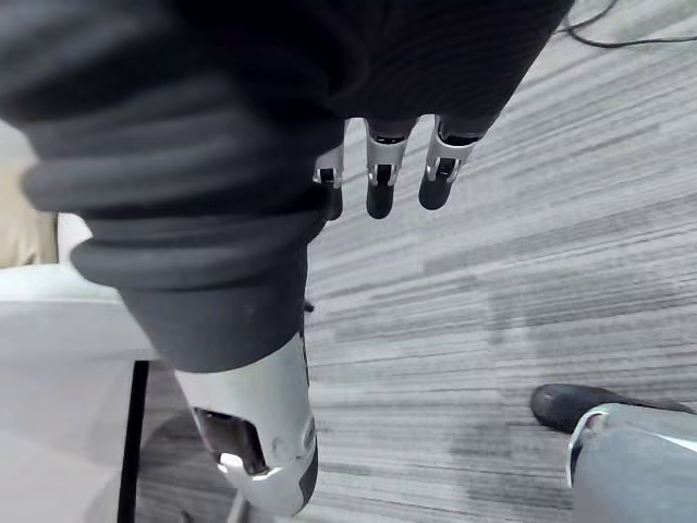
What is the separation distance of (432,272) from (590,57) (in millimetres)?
476

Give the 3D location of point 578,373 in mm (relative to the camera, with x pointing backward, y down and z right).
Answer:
(-502, 153, 366)

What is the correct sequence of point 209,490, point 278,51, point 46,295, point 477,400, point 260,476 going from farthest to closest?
point 209,490 → point 477,400 → point 46,295 → point 260,476 → point 278,51

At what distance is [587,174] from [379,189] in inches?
21.94

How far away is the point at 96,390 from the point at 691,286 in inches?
54.54

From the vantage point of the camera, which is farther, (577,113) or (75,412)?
(75,412)

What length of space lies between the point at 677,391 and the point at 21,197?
45.15 inches

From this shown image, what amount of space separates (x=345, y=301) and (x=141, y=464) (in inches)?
35.57

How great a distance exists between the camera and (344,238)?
0.81 m

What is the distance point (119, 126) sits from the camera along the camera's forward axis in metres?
0.04

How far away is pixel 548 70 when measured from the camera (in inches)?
24.48

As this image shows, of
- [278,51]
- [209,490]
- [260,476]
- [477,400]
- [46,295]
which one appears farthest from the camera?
[209,490]

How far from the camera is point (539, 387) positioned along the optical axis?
0.53 meters

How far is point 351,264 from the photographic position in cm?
77.8

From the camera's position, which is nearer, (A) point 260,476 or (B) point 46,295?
(A) point 260,476

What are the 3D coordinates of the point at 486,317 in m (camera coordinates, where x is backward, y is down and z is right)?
(-0.586, 0.079, 0.261)

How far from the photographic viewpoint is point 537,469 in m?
0.51

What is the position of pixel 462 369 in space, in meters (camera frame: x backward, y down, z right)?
(-0.589, 0.173, 0.220)

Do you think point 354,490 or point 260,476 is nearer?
point 260,476

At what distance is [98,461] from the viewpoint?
0.94 m

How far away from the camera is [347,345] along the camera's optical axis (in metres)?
0.73

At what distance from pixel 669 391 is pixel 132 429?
1295mm

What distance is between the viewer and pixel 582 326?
512 millimetres
